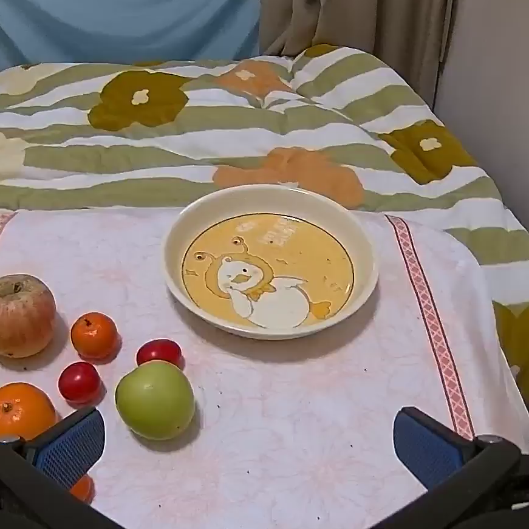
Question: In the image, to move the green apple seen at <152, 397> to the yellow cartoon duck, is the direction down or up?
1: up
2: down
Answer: 1

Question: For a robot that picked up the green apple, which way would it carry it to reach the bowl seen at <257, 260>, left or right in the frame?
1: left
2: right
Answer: 2

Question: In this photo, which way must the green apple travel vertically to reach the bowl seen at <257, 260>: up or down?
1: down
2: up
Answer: 2

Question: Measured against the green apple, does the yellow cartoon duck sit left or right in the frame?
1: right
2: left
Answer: 1

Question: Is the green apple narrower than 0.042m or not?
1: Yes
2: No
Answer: 2

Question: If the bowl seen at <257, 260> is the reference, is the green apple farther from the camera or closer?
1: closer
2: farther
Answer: 1

